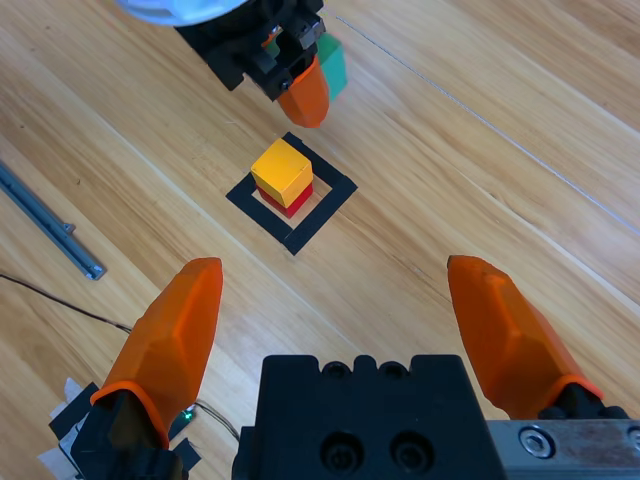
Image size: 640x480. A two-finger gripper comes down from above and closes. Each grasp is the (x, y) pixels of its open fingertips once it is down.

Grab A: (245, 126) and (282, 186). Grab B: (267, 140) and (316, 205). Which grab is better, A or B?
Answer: B

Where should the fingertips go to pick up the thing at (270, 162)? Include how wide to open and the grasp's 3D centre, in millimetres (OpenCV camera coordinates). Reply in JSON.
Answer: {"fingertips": [[253, 158], [310, 204]], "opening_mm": 74, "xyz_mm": [-37, -65, 378]}

